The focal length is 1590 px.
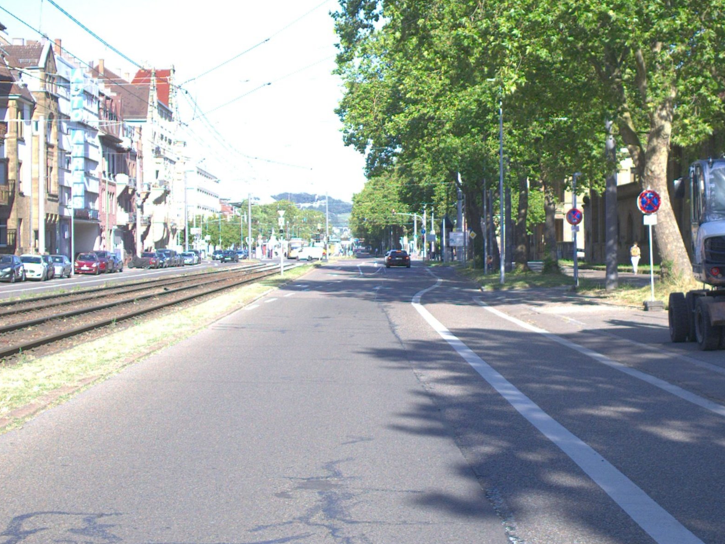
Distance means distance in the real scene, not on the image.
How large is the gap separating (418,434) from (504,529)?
14.4 ft

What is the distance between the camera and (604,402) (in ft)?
54.0

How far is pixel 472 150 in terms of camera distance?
6907cm

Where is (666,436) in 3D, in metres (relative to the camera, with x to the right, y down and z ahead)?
(2.58, 1.39, 13.46)

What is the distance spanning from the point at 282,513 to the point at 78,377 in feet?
28.6

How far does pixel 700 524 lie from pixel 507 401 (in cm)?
712

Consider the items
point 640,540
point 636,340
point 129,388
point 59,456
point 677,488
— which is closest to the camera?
point 640,540

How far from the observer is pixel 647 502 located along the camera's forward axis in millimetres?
9760

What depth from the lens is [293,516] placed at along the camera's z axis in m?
9.10

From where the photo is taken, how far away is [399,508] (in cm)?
936

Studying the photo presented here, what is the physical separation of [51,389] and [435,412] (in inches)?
156

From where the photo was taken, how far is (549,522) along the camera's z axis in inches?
351

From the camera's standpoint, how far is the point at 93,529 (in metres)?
8.57

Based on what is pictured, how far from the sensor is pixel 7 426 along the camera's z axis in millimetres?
12704

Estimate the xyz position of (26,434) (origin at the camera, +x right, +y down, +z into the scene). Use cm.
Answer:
(-266, 127, 1253)

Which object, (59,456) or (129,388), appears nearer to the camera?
(59,456)

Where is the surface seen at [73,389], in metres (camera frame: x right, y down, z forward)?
(-2.92, 1.18, 16.04)

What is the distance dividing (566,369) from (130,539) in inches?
522

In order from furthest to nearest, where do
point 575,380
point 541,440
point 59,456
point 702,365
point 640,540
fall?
point 702,365 → point 575,380 → point 541,440 → point 59,456 → point 640,540

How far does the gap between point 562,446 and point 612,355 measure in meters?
11.9

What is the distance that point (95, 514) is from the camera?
29.7ft

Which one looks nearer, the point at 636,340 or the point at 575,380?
the point at 575,380
